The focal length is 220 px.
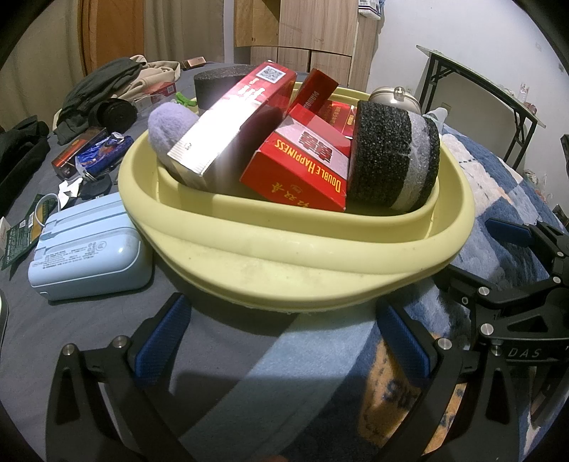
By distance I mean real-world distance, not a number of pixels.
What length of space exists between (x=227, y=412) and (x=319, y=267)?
81 mm

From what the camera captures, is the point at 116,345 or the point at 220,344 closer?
the point at 116,345

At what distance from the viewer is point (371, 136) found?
90 millimetres

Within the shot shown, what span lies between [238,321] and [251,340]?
0.012 meters

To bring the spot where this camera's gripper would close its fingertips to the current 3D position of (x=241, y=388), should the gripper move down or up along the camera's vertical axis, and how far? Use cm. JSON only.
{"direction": "down", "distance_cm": 3.7}

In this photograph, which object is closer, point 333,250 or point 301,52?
point 333,250

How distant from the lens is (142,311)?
102 millimetres

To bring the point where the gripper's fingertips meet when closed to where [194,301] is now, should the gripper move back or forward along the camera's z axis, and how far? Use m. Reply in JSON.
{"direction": "back", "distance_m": 0.021}

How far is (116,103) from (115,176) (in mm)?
143

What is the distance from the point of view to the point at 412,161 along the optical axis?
8.9 centimetres

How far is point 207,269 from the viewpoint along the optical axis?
70mm

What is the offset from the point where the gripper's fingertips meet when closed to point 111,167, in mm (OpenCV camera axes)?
(-181, -107, 47)

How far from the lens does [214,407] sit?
0.076 metres

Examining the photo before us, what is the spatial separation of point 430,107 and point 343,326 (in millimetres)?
2130

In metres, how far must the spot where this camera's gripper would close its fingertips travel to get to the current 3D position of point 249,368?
0.052

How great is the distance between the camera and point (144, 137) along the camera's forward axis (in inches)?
5.07

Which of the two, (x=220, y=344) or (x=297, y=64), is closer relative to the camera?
(x=220, y=344)

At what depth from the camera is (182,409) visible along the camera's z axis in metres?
0.072

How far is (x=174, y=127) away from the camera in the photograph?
0.097 m

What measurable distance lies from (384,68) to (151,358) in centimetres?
225.8

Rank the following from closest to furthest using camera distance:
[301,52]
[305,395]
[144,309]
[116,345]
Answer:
[116,345] < [305,395] < [144,309] < [301,52]

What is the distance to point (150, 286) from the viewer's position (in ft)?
0.367

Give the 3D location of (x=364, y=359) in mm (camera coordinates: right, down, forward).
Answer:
(42, 62, 91)

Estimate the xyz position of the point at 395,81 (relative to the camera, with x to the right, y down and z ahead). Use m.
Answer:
(1.036, -1.377, 1.400)

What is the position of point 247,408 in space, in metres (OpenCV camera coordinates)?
(-0.015, 0.080, 0.077)

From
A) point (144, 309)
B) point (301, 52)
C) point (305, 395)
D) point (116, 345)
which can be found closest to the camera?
point (116, 345)

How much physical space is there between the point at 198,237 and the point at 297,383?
0.258 feet
